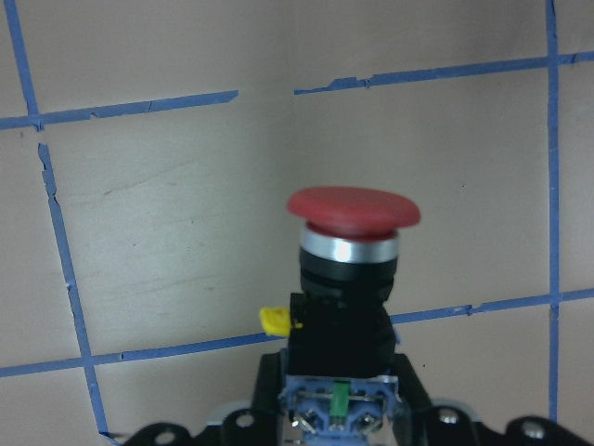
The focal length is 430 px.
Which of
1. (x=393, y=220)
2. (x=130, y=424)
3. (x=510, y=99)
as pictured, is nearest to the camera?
(x=393, y=220)

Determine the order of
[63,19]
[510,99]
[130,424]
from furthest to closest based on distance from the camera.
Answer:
1. [130,424]
2. [510,99]
3. [63,19]

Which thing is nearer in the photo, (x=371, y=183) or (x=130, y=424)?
(x=371, y=183)

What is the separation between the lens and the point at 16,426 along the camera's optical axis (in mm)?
441

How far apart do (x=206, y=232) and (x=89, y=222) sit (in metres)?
0.110

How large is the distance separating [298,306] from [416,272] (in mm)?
332

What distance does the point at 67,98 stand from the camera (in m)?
0.390

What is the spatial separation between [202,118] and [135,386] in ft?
0.918

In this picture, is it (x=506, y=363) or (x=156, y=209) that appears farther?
(x=506, y=363)

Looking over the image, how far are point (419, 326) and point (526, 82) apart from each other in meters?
0.263

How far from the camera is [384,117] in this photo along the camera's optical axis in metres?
0.411

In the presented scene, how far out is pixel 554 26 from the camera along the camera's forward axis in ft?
1.332

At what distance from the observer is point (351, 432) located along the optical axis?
123 millimetres

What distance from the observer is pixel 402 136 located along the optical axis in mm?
415

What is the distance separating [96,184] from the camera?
40.5 centimetres

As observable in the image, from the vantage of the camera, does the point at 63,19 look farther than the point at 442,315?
No

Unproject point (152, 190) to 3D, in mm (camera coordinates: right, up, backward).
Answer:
(-139, 32, -409)

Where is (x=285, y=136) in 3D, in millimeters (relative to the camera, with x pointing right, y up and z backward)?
(-13, 84, -408)

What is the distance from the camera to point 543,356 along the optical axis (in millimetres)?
465

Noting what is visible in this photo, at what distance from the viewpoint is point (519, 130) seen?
0.421 metres

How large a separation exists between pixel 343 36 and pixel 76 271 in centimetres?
33.8

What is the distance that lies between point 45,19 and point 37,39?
19 mm

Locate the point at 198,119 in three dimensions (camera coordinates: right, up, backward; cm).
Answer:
(-9.4, 9.8, -40.0)
